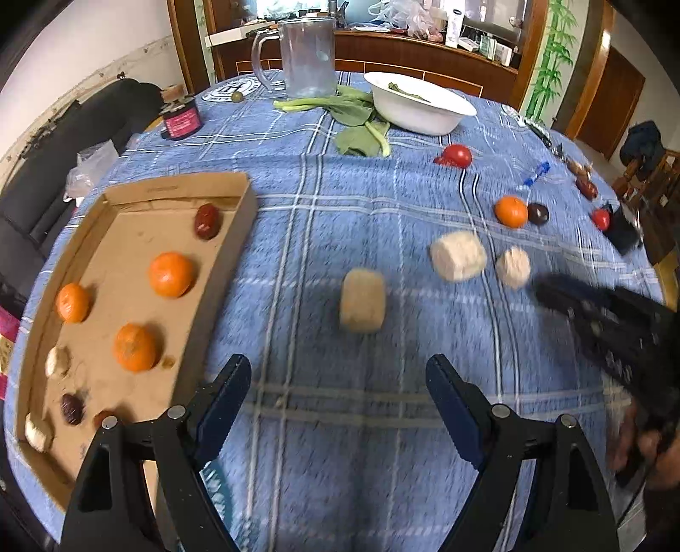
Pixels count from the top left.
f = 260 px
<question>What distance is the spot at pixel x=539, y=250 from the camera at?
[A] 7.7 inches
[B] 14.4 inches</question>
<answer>[A]</answer>
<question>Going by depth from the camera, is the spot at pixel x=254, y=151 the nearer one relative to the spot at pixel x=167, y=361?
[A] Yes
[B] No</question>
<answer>[B]</answer>
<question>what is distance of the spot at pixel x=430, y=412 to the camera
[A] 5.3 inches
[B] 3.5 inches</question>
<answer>[A]</answer>
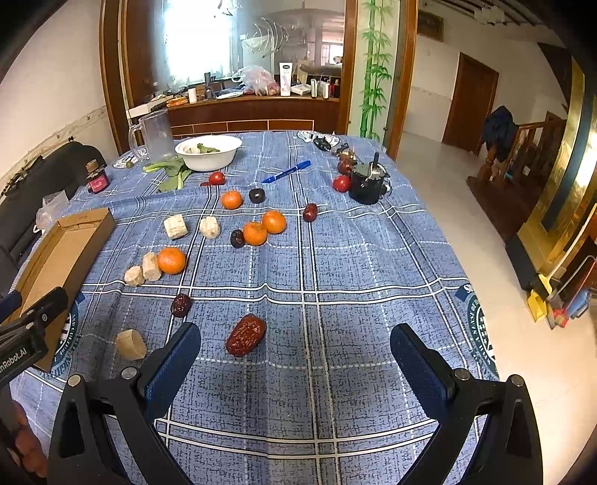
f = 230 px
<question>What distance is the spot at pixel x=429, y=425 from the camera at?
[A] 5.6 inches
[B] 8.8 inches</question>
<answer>[A]</answer>
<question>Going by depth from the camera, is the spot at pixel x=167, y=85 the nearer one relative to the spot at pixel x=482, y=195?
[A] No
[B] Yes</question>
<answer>[B]</answer>
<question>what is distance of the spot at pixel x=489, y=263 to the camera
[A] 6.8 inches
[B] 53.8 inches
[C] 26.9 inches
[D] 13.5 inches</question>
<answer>[B]</answer>
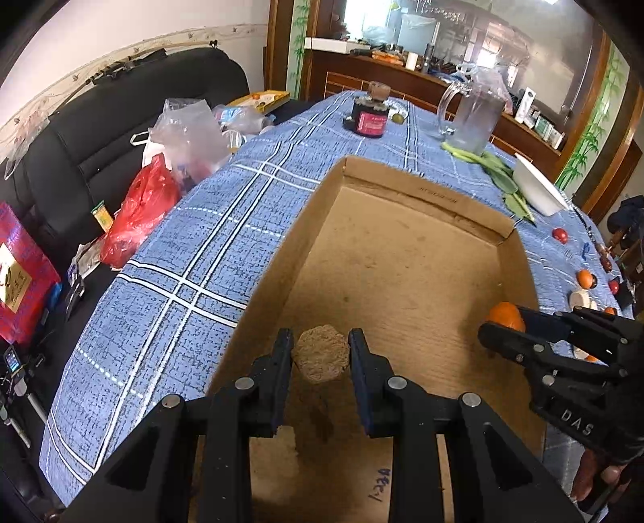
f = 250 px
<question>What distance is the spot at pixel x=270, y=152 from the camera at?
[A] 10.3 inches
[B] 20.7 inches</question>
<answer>[A]</answer>
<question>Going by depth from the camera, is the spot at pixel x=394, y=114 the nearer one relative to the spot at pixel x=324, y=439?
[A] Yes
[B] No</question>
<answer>[B]</answer>
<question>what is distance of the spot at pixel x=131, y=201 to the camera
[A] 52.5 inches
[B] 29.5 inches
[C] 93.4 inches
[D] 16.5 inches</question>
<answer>[D]</answer>
